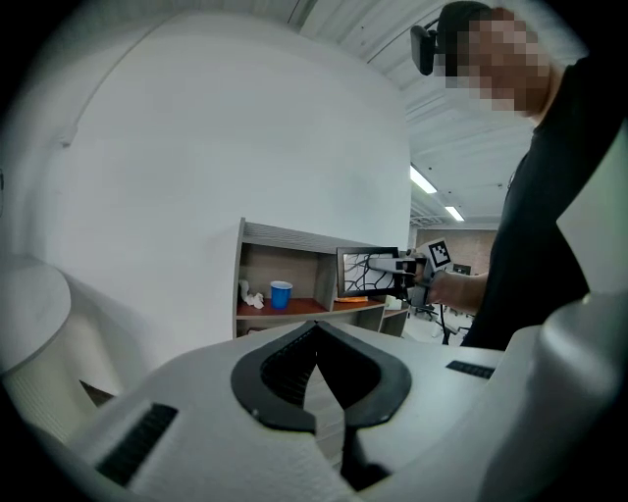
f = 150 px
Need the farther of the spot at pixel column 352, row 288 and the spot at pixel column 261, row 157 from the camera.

The spot at pixel column 261, row 157 sits farther back.

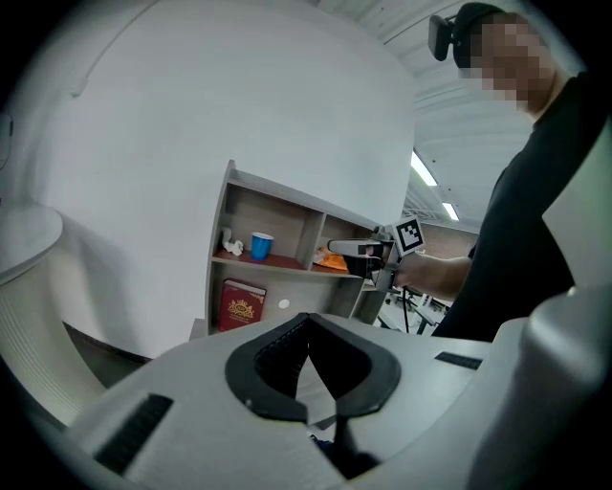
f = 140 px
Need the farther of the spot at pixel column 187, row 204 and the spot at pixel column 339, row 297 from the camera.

The spot at pixel column 339, row 297 sits farther back.

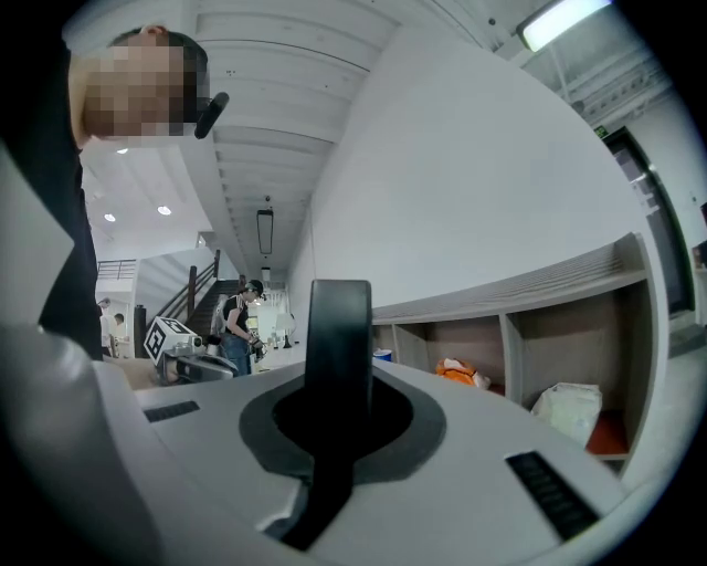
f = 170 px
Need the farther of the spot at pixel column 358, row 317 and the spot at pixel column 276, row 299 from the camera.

The spot at pixel column 276, row 299 sits farther back.

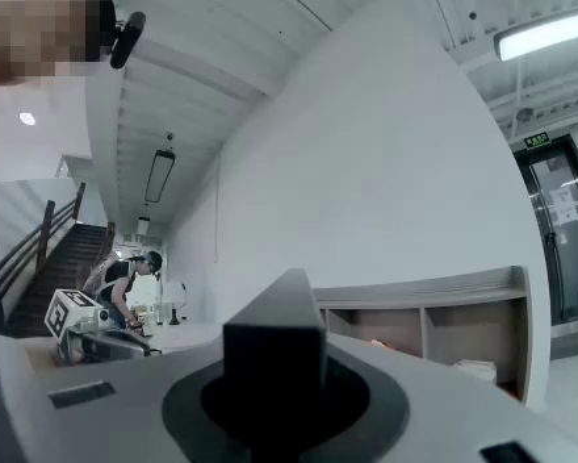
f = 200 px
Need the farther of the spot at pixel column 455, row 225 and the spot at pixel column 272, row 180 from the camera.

The spot at pixel column 272, row 180 sits farther back.

